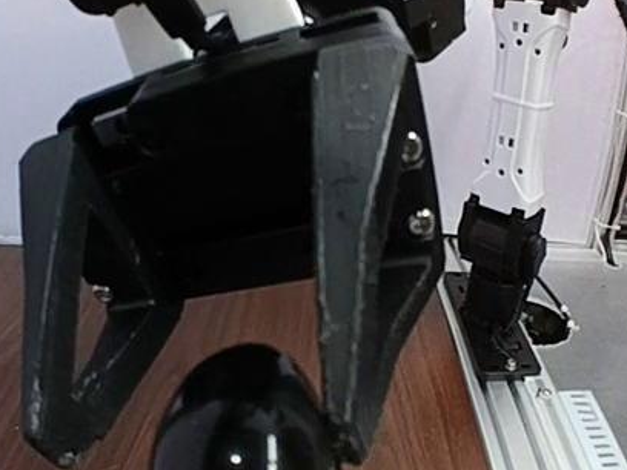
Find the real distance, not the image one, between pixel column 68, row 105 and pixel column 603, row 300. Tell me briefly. About 78.7 cm apart.
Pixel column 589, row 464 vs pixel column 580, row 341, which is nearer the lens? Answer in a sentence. Pretty sure it's pixel column 589, row 464.
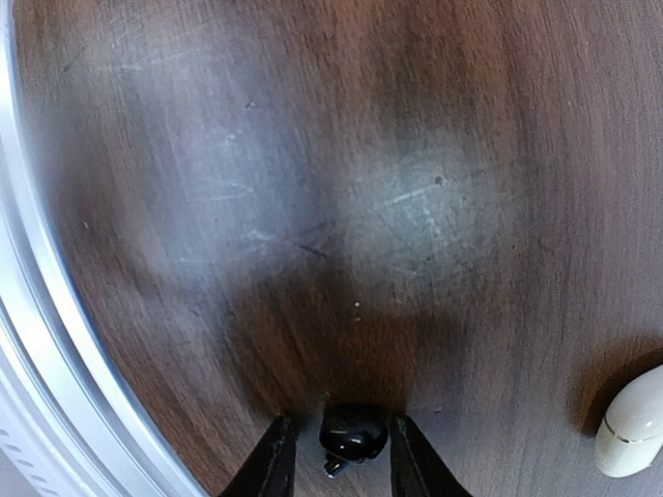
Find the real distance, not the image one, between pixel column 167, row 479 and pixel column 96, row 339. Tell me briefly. About 6.5 cm apart.
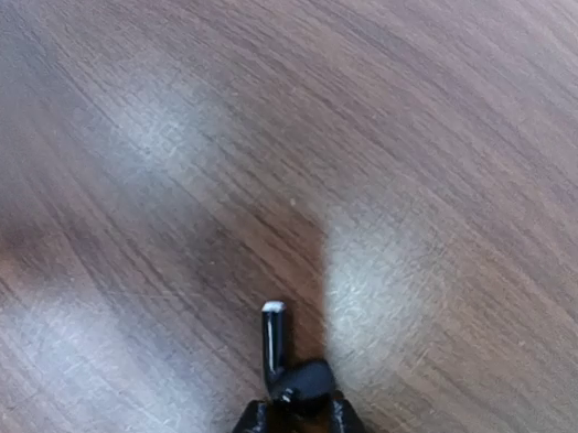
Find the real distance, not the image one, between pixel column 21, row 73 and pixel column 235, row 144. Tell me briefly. About 10.5 cm apart.
